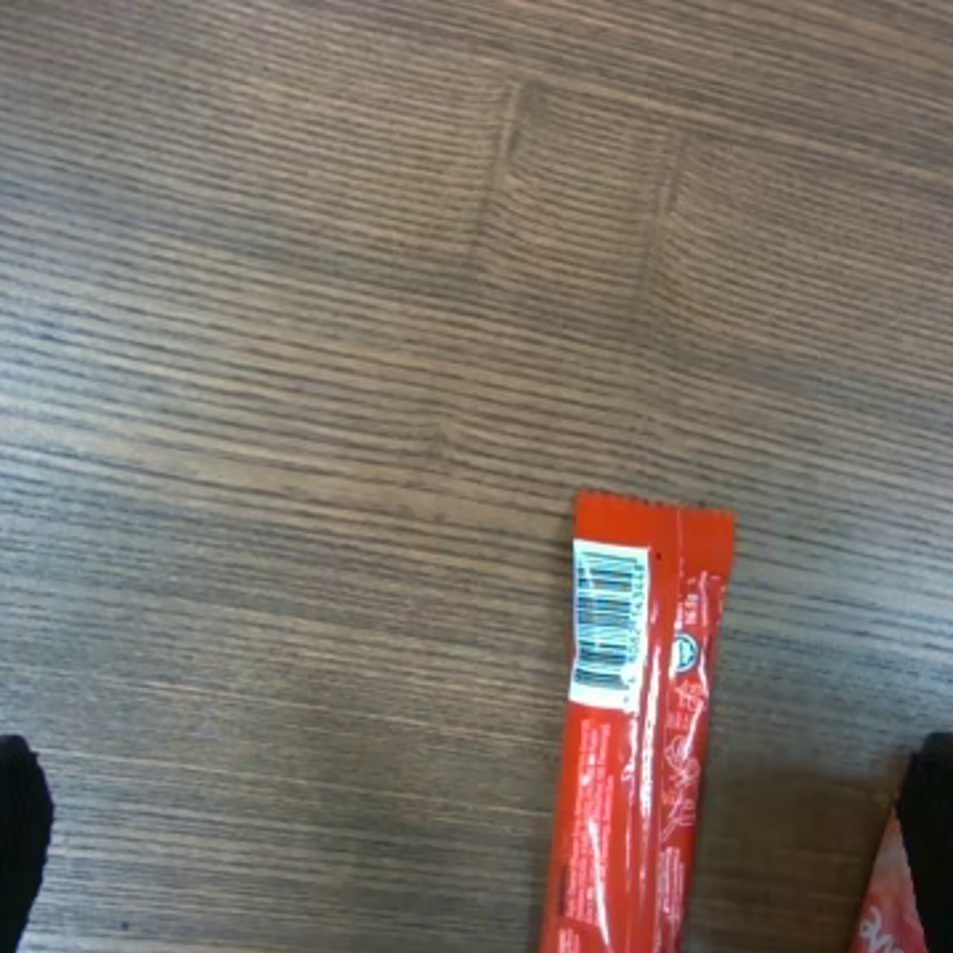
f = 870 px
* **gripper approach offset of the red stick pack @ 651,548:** 3.3in
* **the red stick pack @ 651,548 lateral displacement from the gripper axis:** right 1.4in
